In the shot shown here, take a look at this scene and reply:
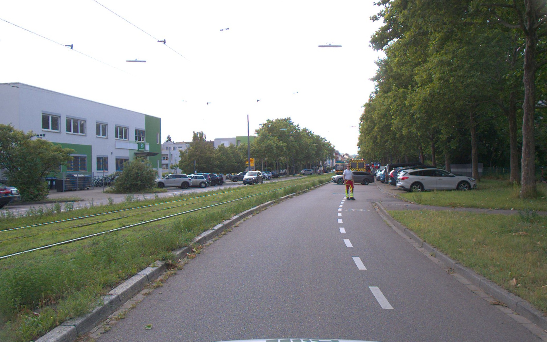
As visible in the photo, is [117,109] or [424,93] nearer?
[424,93]

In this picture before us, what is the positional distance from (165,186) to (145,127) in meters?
19.5

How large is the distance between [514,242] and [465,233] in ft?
4.26

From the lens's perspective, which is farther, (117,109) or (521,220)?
(117,109)

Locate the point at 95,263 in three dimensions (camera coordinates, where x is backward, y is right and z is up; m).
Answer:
(-7.14, -2.83, -1.41)

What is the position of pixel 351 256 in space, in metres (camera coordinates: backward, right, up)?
(-7.98, 1.27, -1.46)

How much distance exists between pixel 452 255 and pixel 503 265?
1051 mm

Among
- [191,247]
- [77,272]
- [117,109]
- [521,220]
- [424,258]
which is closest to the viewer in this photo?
[77,272]

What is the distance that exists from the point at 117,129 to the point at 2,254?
51.1 metres

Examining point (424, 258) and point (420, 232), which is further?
point (420, 232)

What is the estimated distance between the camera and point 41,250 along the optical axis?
9.35 meters

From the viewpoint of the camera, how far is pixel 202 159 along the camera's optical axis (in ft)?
251

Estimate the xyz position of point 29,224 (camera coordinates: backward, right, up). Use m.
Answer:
(-13.92, -7.53, -1.62)

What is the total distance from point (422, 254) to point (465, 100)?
2189 cm

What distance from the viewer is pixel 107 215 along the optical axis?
55.6ft

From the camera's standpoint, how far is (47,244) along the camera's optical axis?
32.8 ft

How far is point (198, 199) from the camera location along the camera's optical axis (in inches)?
978

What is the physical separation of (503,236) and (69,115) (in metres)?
47.5

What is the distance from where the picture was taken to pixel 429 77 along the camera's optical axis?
97.6 ft

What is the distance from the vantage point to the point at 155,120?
6774 centimetres

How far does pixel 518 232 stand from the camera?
930cm

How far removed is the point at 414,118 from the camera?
28628mm

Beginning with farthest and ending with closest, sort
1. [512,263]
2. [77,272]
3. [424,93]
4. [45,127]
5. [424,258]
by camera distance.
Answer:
[45,127] > [424,93] > [424,258] > [512,263] > [77,272]
